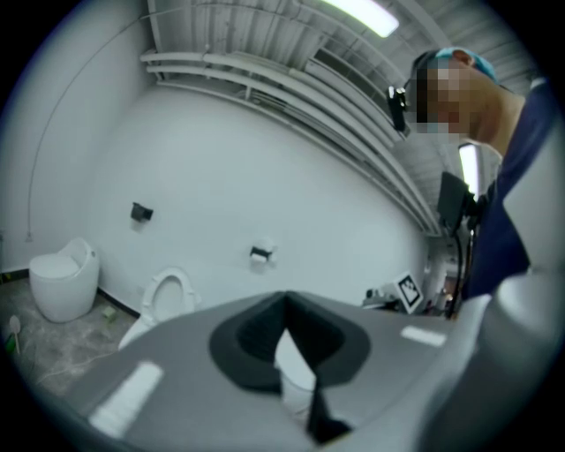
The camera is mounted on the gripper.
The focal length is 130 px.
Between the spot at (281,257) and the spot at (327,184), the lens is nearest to the spot at (281,257).
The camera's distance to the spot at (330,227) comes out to 145 cm.
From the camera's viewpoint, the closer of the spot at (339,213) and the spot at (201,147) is the spot at (201,147).
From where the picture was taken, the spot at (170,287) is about 67 cm away.
